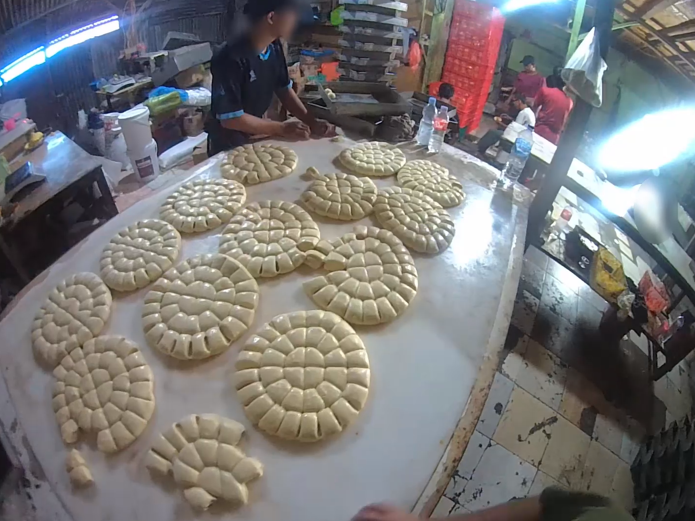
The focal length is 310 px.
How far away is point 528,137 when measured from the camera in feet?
3.730

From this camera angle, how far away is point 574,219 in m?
2.470

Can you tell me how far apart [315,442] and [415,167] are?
3.347 ft

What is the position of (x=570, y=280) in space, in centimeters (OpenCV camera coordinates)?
(203.2, 15.5, 222.0)

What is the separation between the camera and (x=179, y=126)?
2.696 metres

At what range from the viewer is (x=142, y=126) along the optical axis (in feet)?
6.956

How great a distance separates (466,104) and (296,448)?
4.438 meters

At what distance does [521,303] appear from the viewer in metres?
1.928

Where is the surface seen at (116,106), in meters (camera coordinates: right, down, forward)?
(-2.930, -2.070, 2.739)

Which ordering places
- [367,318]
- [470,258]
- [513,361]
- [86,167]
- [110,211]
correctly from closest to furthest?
[367,318] → [470,258] → [86,167] → [110,211] → [513,361]

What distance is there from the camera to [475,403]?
0.556 m

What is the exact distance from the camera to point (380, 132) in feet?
4.368

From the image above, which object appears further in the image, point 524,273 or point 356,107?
point 524,273

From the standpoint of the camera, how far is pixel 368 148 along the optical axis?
3.947 ft

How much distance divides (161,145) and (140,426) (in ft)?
9.944

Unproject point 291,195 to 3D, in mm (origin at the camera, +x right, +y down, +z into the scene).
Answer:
(-176, -208, 944)

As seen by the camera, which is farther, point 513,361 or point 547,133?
point 547,133

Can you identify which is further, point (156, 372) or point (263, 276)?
point (263, 276)

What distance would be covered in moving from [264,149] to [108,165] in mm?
2025

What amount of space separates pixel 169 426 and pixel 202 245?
18.60 inches

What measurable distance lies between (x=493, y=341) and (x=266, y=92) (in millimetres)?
1222

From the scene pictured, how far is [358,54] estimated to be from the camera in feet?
6.722

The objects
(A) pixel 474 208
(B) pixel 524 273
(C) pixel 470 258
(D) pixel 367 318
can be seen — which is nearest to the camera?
(D) pixel 367 318
